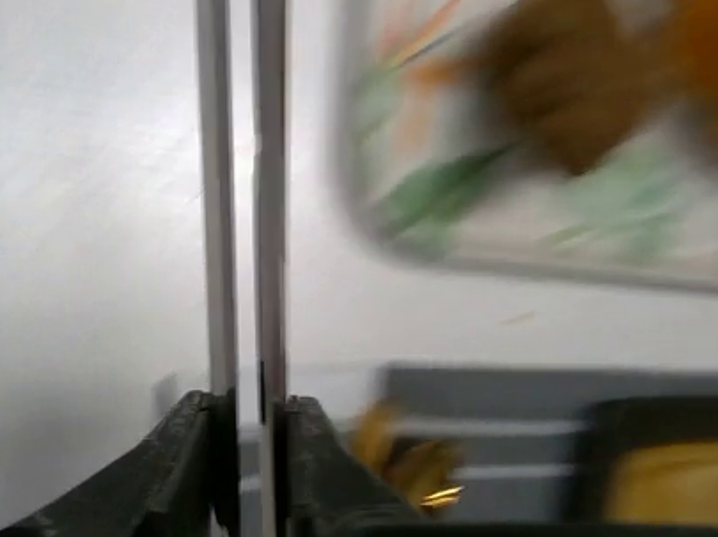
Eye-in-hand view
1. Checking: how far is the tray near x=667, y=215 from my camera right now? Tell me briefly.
About 35.6 cm.
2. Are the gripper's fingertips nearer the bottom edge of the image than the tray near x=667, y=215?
Yes.
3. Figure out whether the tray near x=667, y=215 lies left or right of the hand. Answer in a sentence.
Pretty sure it's right.
